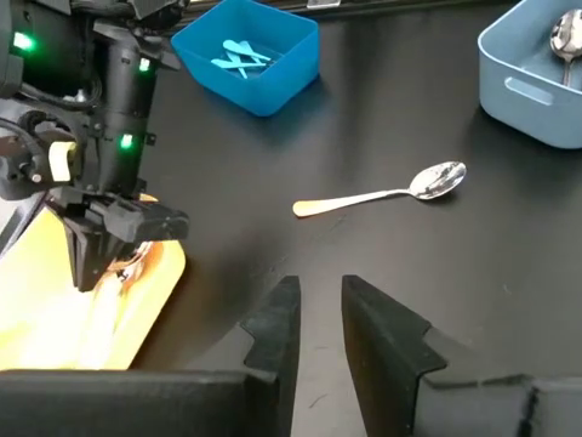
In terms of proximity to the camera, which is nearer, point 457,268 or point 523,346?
point 523,346

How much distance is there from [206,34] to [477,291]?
0.485 m

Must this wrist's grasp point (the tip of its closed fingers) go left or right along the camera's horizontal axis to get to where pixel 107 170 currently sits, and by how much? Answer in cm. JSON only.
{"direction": "left", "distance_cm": 14.0}

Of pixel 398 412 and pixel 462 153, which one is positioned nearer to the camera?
pixel 398 412

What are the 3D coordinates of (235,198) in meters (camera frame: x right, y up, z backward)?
(-0.062, 0.022, -0.437)

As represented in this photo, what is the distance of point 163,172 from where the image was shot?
1.595 feet

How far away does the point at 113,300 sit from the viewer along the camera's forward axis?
36.7cm

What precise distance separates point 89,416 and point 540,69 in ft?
1.745

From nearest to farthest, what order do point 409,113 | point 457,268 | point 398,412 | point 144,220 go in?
point 398,412, point 144,220, point 457,268, point 409,113

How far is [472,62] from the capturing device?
1.555 ft

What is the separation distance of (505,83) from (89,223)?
0.386 meters

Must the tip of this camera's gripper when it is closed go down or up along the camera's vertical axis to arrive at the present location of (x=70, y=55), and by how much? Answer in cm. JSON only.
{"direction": "up", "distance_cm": 12.4}

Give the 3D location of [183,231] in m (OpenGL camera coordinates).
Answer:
(-0.080, -0.009, -0.290)

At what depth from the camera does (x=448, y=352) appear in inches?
2.53

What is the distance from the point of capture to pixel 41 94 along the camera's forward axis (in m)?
0.245

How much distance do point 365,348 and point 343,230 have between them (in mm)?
303

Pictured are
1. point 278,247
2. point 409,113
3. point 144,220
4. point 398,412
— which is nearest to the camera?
point 398,412

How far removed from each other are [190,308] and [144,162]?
229 mm

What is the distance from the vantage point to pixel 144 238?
266 mm

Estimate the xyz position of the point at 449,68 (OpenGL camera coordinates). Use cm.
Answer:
(19.0, 18.0, -47.6)

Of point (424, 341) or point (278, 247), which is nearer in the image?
point (424, 341)

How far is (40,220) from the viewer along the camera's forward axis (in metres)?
0.372

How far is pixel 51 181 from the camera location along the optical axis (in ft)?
0.855

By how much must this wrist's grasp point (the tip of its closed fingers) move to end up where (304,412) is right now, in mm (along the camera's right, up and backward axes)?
(3, -129, -190)

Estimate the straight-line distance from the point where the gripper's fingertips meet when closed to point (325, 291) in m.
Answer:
0.247

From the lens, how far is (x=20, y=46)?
22.0 cm

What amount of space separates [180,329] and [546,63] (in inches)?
18.97
